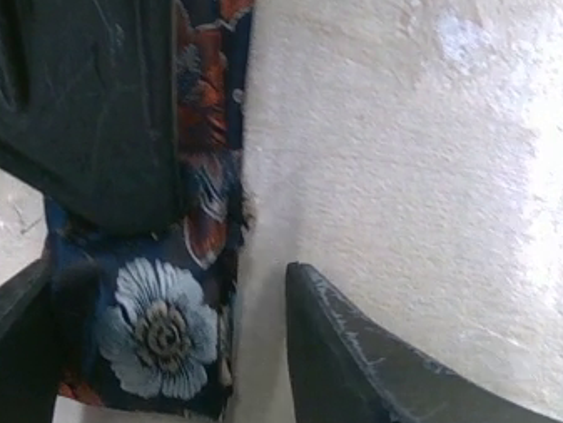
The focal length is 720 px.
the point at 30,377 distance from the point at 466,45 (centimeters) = 11.1
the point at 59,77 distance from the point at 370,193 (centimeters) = 7.8
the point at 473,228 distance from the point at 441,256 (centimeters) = 0.9
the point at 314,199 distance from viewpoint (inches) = 6.2
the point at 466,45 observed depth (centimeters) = 15.9
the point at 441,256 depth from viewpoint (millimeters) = 157
